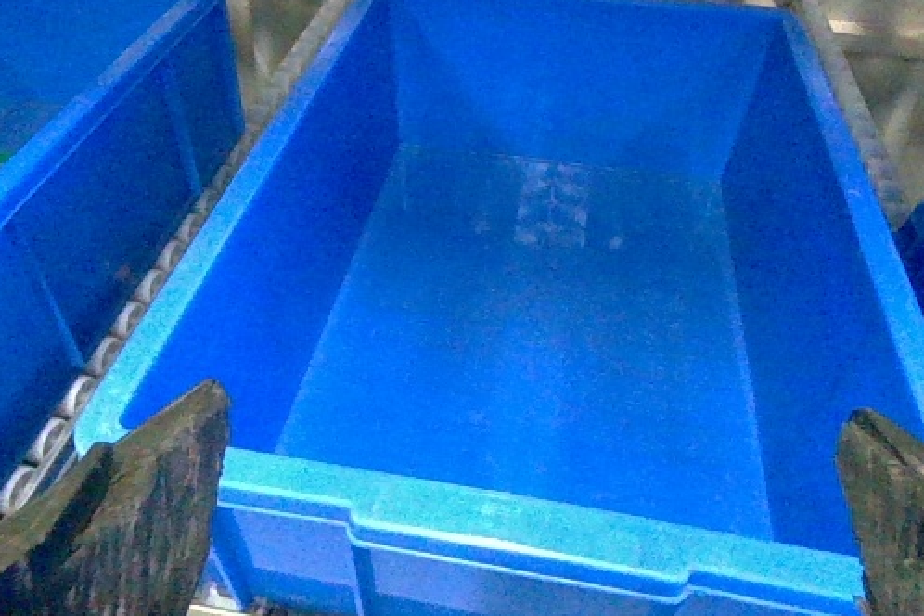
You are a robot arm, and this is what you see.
(1) Aligning with the deep bin at (x=425, y=520). Lateral correction? Vertical correction? In m, please. Positive means right and down.
Solution: (-0.021, 0.146)
(2) How much distance separates the camera from the deep bin at (x=425, y=520)? In m, please.
Solution: 0.264
